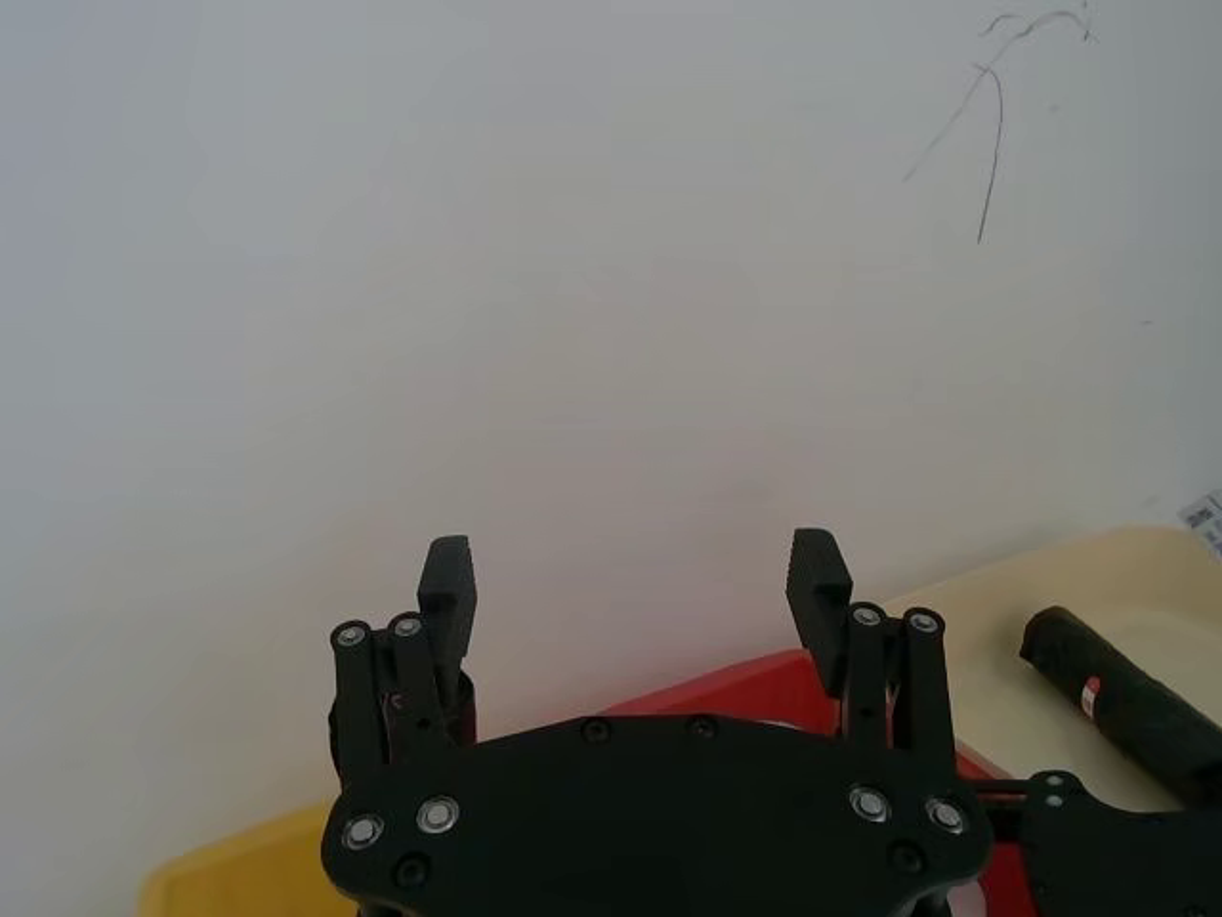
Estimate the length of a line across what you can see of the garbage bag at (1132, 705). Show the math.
True span: about 4.9 cm
Edge pixels: (1105, 738), (1155, 678)
Span in pixels = sqrt((1155 - 1105)^2 + (738 - 678)^2) = 78 px
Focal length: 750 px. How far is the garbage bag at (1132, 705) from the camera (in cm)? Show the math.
Distance from the camera = focal length * true span / span in pixels = 750 * 4.9 / 78 = 47.1 cm
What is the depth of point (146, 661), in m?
0.32
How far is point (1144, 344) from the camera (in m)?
0.58
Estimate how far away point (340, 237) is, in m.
0.32
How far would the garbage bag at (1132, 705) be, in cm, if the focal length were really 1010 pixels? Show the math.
Distance from the camera = focal length * true span / span in pixels = 1010 * 4.9 / 78 = 63.4 cm
